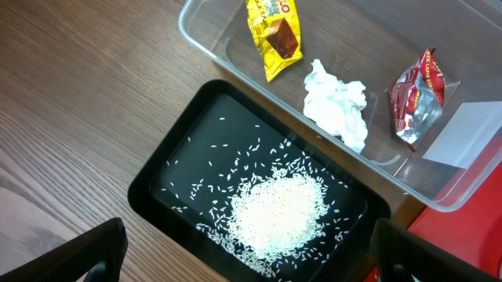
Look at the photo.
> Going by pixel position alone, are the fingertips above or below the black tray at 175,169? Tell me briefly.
The fingertips appear below the black tray at 175,169 in the 2D image.
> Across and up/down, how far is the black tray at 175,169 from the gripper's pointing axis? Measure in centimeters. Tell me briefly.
You'd move 10.0cm left and 10.8cm down.
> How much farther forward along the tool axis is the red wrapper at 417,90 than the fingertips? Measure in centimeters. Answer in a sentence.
Measured along the approach axis, the fingertips are short of the red wrapper at 417,90 by 20.5cm.
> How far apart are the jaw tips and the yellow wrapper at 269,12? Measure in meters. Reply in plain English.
Straight-line range from the fingertips to the yellow wrapper at 269,12: 0.247m.
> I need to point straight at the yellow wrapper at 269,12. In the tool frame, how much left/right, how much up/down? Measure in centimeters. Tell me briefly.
It's 1.9cm right and 7.7cm up.
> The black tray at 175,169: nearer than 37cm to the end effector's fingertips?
Yes
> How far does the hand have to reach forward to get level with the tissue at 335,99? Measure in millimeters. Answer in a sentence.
The tissue at 335,99 lies ahead of the gripper tips, along the gripper axis, by 217mm.
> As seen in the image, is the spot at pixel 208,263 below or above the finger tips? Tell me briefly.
In the image, the spot at pixel 208,263 is below the finger tips.
